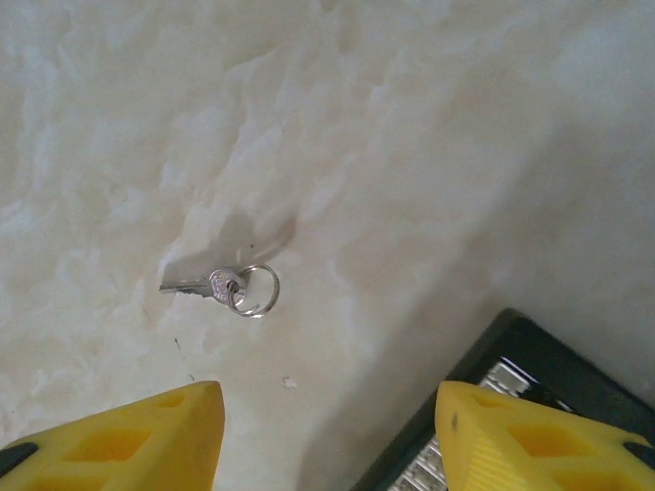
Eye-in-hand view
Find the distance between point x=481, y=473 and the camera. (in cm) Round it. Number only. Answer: 7
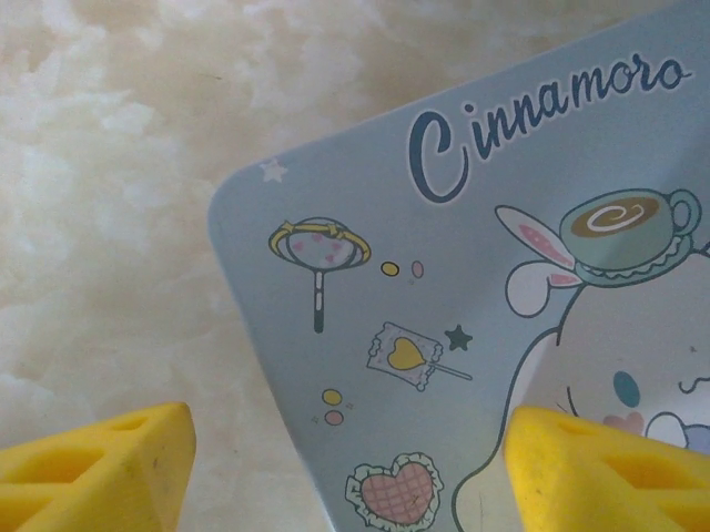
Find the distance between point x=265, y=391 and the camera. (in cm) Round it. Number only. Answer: 16
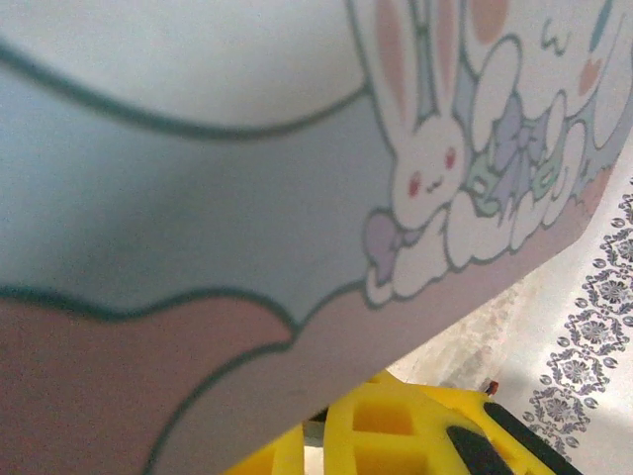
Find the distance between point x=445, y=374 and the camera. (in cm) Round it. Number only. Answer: 34
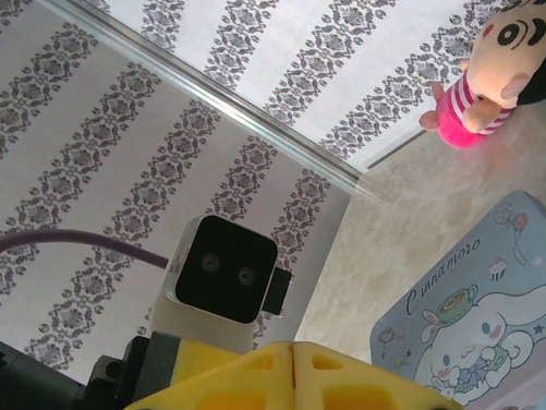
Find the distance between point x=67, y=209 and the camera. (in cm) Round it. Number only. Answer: 74
